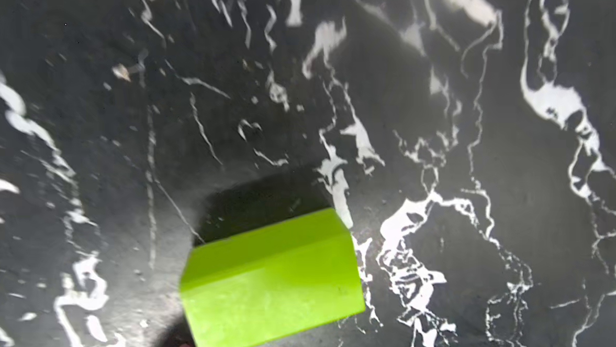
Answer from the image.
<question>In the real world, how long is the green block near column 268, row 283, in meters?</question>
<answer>0.060 m</answer>
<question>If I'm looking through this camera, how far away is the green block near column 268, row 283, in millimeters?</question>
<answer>119 mm</answer>
